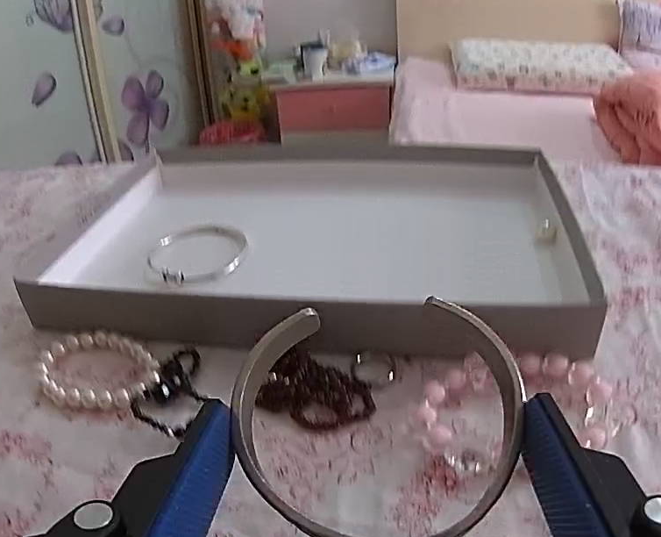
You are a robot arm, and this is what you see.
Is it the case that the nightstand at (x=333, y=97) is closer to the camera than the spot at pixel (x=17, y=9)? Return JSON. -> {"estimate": false}
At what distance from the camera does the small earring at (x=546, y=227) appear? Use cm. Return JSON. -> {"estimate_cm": 33.5}
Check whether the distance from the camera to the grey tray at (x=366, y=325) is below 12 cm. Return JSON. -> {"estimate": false}
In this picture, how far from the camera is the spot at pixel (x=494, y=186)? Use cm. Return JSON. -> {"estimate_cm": 40.7}
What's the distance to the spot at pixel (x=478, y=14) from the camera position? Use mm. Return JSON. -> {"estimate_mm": 1972}
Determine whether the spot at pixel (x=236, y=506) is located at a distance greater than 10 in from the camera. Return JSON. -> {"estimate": false}
